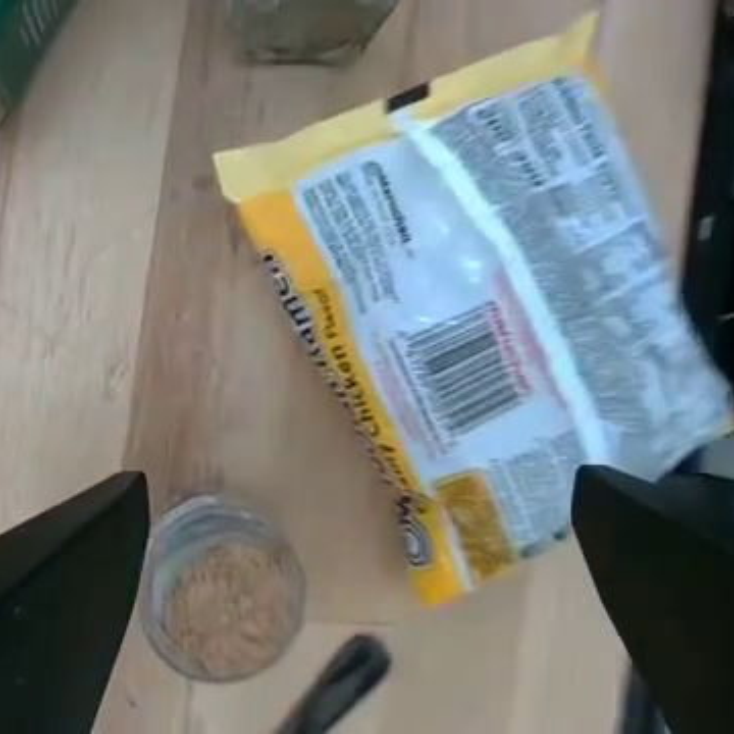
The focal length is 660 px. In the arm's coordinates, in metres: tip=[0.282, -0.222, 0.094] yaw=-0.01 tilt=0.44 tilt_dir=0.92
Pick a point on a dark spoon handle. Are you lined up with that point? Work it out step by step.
Dark spoon handle: pixel (329, 673)
Going straight down, the gripper lands at: (243, 435)
Gap right in the picture: about 0.027 m
Gap up in the picture: about -0.077 m
Picture right, in the arm's axes = (cos(yaw), sin(yaw)) = (cos(-0.01), sin(-0.01)) = (1.000, -0.010)
Picture up, in the arm's axes = (-sin(yaw), cos(yaw)) = (0.010, 1.000)
Move = gap right * picture right + gap up * picture up = 0.027 * (1.000, -0.010) + (-0.077) * (0.010, 1.000) = (0.026, -0.077) m
Target = tip + move = (0.282, -0.222) + (0.026, -0.077) = (0.308, -0.299) m
Length of the move = sqrt(0.026^2 + (-0.077)^2) = 0.081 m
Lined up (within 0.02 m)? 0.081 >= 0.02, so no
